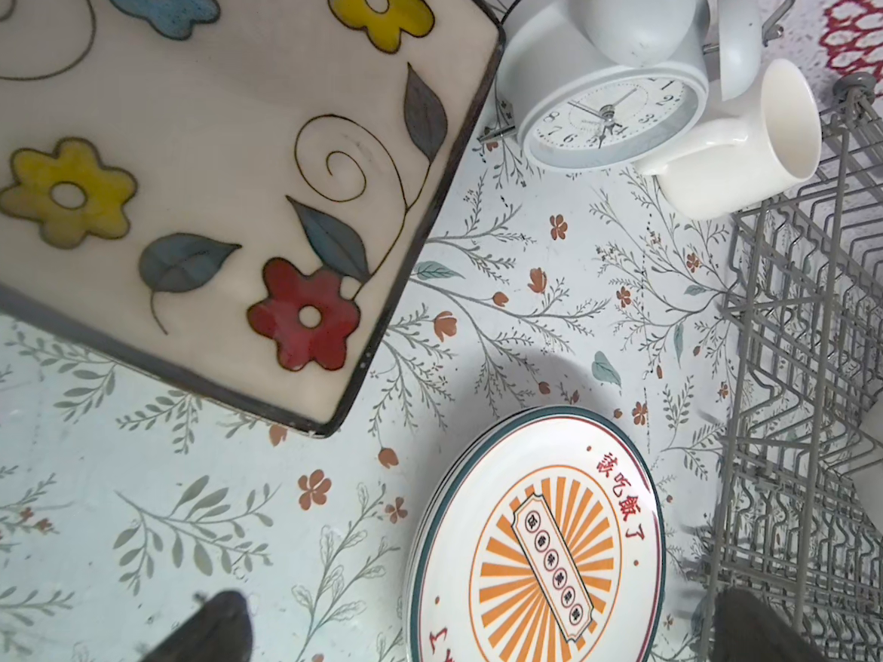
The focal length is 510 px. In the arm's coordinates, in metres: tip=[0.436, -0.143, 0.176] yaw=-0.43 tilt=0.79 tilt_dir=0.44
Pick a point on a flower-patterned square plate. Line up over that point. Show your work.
Flower-patterned square plate: pixel (147, 93)
Where the gripper would land: (301, 480)
Error right in the picture ~ -0.064 m
Error up in the picture ~ 0.133 m
Picture right, in the arm's axes = (cos(yaw), sin(yaw)) = (cos(-0.43), sin(-0.43)) = (0.909, -0.417)
Picture up, in the arm's axes = (-sin(yaw), cos(yaw)) = (0.417, 0.909)
Move = error right * picture right + error up * picture up = -0.064 * (0.909, -0.417) + 0.133 * (0.417, 0.909) = (-0.003, 0.148) m
Goal = tip + move = (0.436, -0.143) + (-0.003, 0.148) = (0.433, 0.005) m
Distance to move = sqrt((-0.003)**2 + 0.148**2) = 0.148 m
Lined up before moving (within 0.02 m)? 0.148 >= 0.02, so no
